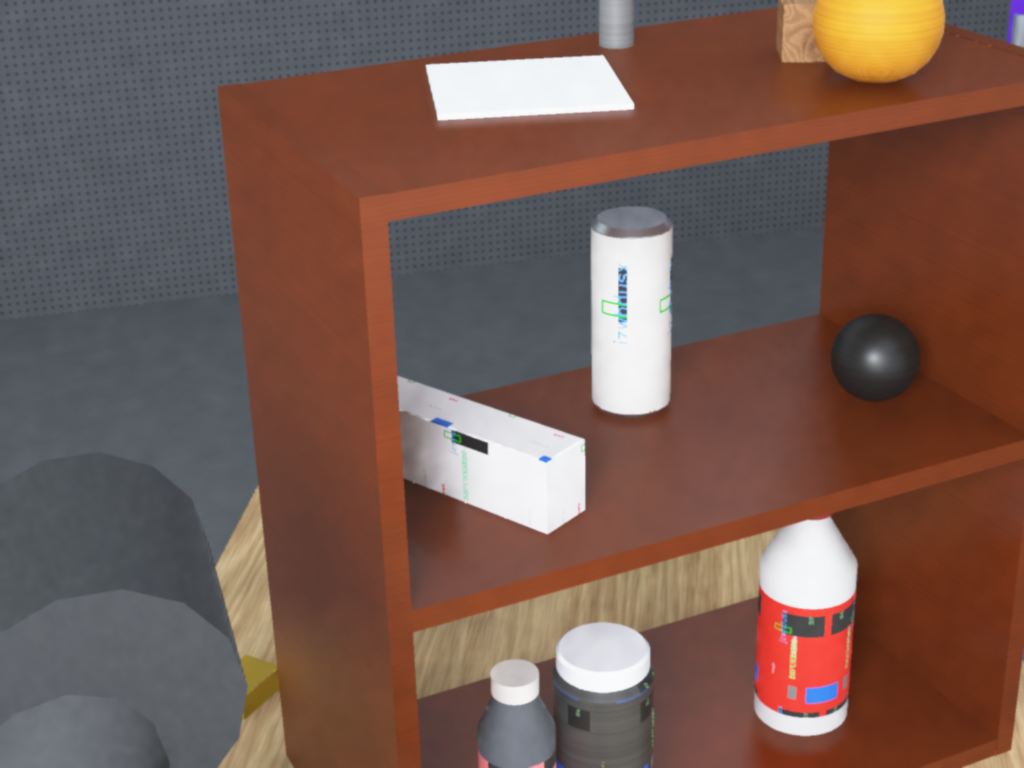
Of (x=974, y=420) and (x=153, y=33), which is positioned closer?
(x=974, y=420)

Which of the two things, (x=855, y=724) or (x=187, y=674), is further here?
(x=855, y=724)

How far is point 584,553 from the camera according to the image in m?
0.97

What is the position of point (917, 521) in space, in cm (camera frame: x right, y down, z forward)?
(29.5, 10.0, 122.1)

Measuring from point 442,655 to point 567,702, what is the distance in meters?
0.28

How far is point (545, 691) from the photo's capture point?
125.5 centimetres

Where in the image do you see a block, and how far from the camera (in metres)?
(796, 32), 1.014 metres

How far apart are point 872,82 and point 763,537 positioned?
59.5 centimetres

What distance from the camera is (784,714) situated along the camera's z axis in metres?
1.20

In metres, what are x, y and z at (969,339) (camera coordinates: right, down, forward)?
(0.306, -0.030, 1.124)

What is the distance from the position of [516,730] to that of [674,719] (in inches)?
8.49

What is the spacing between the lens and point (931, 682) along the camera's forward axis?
4.093 ft

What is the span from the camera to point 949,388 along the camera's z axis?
1.16m

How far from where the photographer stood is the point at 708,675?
126.8cm

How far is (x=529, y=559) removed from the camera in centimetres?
96.6

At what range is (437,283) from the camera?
405.3 cm

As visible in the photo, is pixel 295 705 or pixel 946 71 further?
pixel 295 705

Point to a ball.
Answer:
(875, 357)

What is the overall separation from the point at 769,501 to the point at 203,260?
10.192ft
